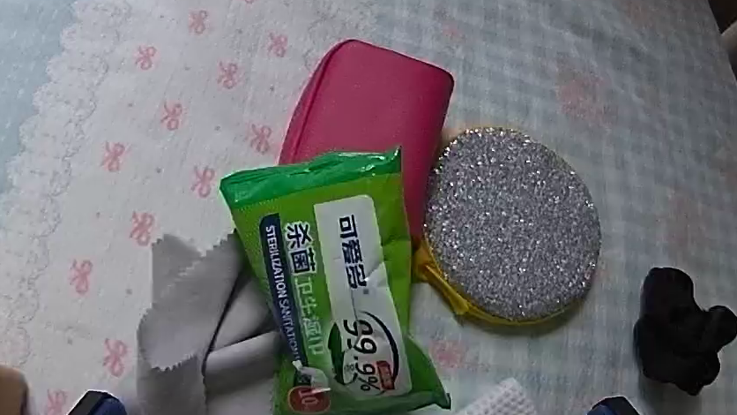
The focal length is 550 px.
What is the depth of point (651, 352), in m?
0.270
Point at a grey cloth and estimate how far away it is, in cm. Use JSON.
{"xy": [196, 358], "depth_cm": 20.4}
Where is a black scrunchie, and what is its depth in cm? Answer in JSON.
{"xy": [685, 341], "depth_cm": 25.0}
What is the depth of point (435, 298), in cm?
26.8
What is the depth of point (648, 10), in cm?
39.9
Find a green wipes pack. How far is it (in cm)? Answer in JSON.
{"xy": [337, 292], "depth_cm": 20.7}
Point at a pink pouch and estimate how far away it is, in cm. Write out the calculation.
Location: (372, 107)
Opposite edges: (294, 110), (435, 158)
Span in pixels = √((435 - 294)² + (158 - 110)²) = 149 px
True span ≈ 7.1 cm
Depth = focal length · true span / span in pixels = 550 · 7.1 / 149 = 26.2 cm
